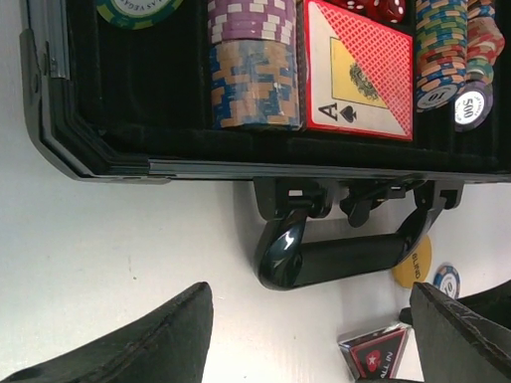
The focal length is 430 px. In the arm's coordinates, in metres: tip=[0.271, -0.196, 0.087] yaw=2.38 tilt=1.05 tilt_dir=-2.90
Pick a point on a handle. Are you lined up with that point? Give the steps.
Handle: at (340, 262)
Going straight down, the gripper lands at: (199, 270)
Gap right in the picture ≈ 0.078 m
Gap up in the picture ≈ 0.000 m
Picture right, in the arm's axes = (cos(yaw), sin(yaw)) = (cos(2.38), sin(2.38)) = (-0.724, 0.690)
Picture up, in the arm's axes = (-sin(yaw), cos(yaw)) = (-0.690, -0.724)
Move = gap right × picture right + gap up × picture up = 0.078 × (-0.724, 0.690) + 0.000 × (-0.690, -0.724) = (-0.056, 0.054) m
Target = tip + move = (0.271, -0.196) + (-0.056, 0.054) = (0.215, -0.142) m
Length of the move = √((-0.056)² + 0.054²) = 0.078 m
Lined up (within 0.02 m)? 0.078 ≥ 0.02, so no
